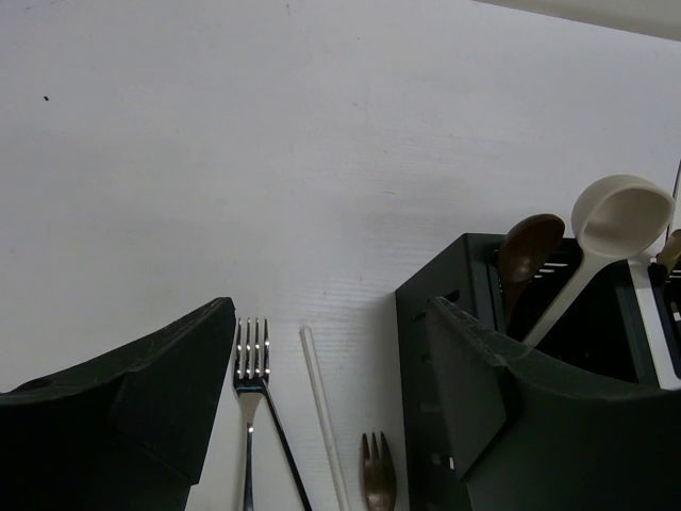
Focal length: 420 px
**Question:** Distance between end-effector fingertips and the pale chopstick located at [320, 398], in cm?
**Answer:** About 18.3 cm.

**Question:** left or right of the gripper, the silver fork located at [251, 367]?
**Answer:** Left!

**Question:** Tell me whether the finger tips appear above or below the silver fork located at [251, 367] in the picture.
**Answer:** The finger tips appear above the silver fork located at [251, 367] in the picture.

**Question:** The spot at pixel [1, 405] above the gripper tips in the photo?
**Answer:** No.

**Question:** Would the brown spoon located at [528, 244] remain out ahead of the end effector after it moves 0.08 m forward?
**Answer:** No

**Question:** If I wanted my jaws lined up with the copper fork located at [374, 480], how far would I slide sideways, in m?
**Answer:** 0.028 m to the right, more or less.

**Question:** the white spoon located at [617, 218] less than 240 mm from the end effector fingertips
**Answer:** Yes

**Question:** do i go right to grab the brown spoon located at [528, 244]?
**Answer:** Yes

